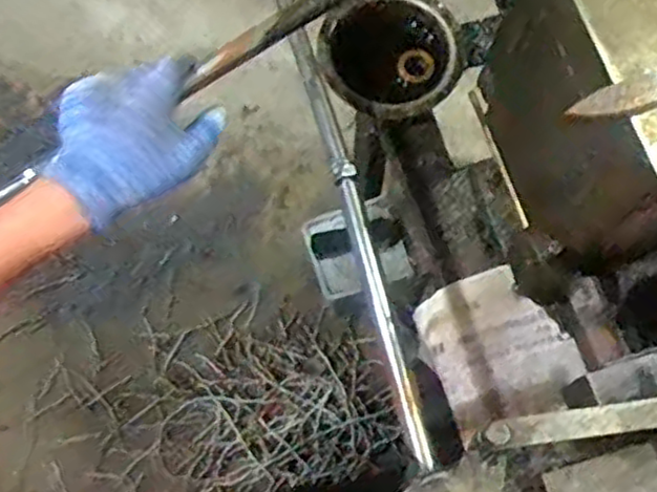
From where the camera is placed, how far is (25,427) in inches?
52.63

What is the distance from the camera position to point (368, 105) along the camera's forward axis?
693mm

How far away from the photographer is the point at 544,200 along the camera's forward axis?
0.530 meters

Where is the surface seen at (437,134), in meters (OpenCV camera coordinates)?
(0.103, -0.106, 0.707)

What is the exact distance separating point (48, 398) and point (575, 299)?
109.2 centimetres

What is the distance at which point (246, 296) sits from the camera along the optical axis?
141.4 cm

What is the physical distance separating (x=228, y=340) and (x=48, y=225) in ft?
3.101

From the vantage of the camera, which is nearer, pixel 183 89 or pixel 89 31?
pixel 183 89

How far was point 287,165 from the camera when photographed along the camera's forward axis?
1525 millimetres

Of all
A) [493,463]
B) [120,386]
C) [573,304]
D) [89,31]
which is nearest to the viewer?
[493,463]

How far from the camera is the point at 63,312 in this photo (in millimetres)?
1408

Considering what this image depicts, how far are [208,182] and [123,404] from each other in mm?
465

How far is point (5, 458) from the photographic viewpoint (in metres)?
1.312

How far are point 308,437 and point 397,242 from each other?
2.163 feet

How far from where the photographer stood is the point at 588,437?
0.469m

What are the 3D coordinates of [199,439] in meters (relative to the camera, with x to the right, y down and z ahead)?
(-0.231, 0.347, 1.325)

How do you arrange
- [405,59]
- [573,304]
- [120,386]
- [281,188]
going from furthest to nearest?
1. [281,188]
2. [120,386]
3. [405,59]
4. [573,304]

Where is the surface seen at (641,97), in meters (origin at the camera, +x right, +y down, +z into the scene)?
(0.166, -0.079, 0.395)

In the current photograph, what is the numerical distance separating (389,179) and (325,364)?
0.698 metres

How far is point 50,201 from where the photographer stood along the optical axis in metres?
0.456

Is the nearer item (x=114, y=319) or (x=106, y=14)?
(x=114, y=319)

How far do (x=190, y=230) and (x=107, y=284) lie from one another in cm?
19.1

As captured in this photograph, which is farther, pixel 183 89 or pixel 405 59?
pixel 405 59
